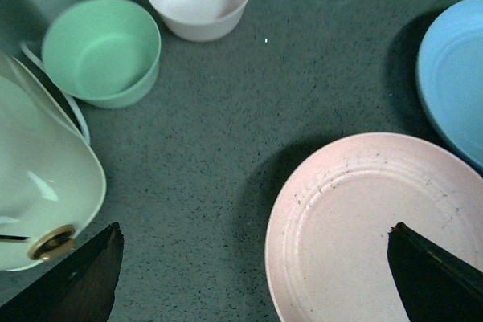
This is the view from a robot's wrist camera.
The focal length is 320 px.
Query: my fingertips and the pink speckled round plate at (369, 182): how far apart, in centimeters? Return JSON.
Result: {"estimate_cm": 25.6}
